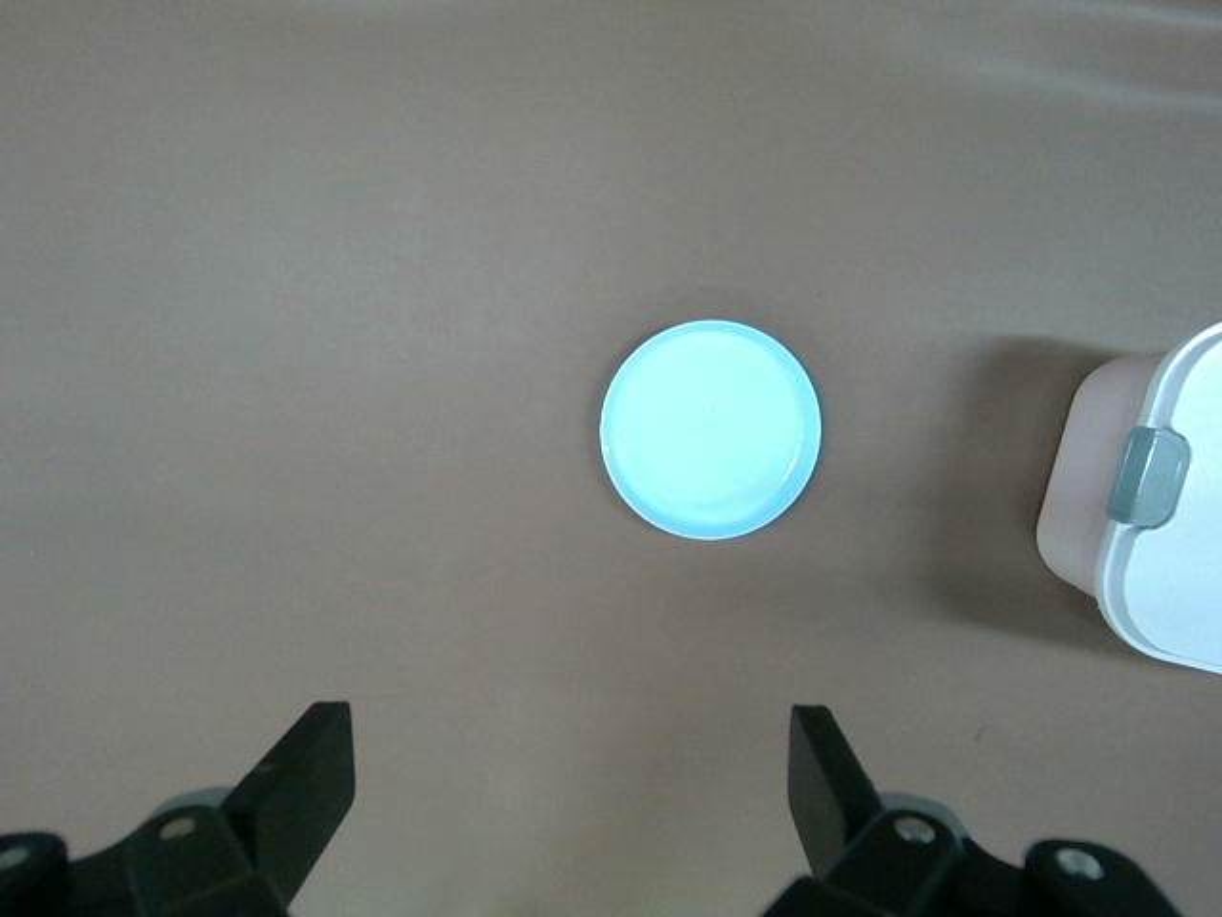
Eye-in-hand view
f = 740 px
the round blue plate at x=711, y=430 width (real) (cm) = 18.7
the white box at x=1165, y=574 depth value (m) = 0.491
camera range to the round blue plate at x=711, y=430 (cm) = 63.5
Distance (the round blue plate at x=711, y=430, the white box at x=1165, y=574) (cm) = 33.7
